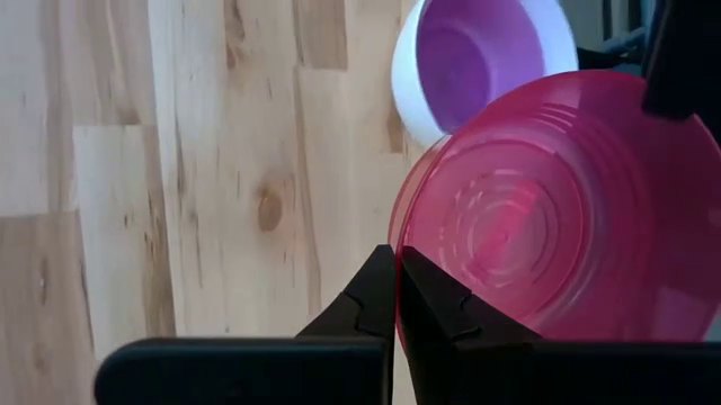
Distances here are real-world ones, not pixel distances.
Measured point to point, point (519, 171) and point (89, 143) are 23.5 cm apart.
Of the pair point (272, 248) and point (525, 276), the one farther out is point (272, 248).
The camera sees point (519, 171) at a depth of 13.9 cm.
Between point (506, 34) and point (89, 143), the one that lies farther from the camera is point (506, 34).
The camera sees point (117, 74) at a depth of 21.9 cm.
